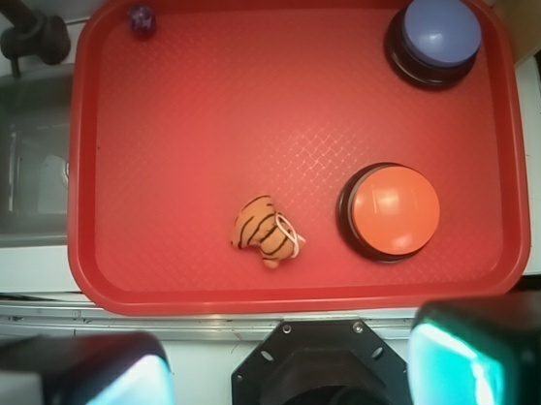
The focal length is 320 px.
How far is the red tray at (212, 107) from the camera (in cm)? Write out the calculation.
Physical span ≈ 41.0 cm
Edge pixels: (70, 157), (524, 157)
Span in the image = 524 - 70 = 454 px
Depth = focal length · physical span / span in the image = 320 · 41.0 / 454 = 28.9 cm
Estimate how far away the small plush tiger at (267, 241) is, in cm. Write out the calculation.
Physical span ≈ 5.2 cm
Edge pixels: (242, 209), (283, 260)
Span in the image = √((283 - 242)² + (260 - 209)²) = 65 px
Depth = focal length · physical span / span in the image = 320 · 5.2 / 65 = 25.6 cm
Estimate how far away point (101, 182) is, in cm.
28.2
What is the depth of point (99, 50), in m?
0.285
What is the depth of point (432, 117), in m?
0.292
